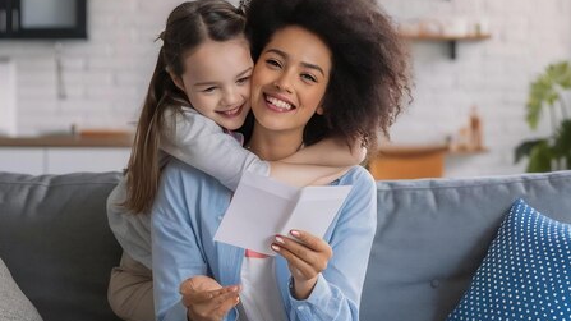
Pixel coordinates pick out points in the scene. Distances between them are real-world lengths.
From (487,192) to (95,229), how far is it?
97cm

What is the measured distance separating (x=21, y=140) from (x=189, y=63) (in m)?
3.11

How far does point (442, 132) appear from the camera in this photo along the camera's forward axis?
22.2 feet

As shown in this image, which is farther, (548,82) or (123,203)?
(548,82)

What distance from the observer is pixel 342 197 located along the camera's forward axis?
7.17ft

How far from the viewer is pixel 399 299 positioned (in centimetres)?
287

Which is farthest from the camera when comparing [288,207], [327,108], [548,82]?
[548,82]

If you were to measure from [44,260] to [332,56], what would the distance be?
35.6 inches

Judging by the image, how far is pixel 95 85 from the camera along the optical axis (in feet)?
22.2

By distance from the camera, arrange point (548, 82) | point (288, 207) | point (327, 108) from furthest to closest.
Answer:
point (548, 82) > point (327, 108) > point (288, 207)

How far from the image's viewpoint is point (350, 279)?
8.08ft

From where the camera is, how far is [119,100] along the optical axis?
22.2ft

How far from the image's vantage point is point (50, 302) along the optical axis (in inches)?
112

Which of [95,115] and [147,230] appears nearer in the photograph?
[147,230]

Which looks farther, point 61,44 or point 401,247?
point 61,44

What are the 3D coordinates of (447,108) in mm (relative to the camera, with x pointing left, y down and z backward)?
(-918, -296, -6758)

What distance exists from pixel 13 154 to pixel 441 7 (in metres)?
2.63

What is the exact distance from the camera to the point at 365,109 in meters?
2.51

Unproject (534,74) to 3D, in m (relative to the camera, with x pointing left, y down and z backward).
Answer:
(-1.41, -0.48, -6.74)

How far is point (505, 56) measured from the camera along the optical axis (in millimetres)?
6747

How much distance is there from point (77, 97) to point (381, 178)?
1984mm

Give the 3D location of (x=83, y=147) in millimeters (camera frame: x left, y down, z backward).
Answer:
(920, -58, -5443)

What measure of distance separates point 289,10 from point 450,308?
863 mm
